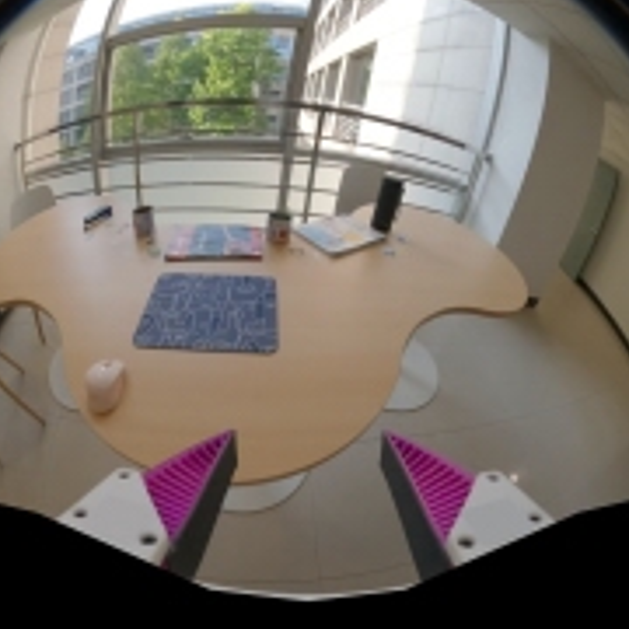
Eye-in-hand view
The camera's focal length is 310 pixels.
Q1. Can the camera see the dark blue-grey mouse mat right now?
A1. Yep

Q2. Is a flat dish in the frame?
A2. Nope

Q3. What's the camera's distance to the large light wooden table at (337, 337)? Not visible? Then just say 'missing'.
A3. 0.65 m

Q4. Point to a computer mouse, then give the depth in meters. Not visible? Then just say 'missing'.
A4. (106, 382), 0.42 m

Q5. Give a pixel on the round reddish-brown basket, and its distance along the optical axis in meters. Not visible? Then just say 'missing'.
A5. missing

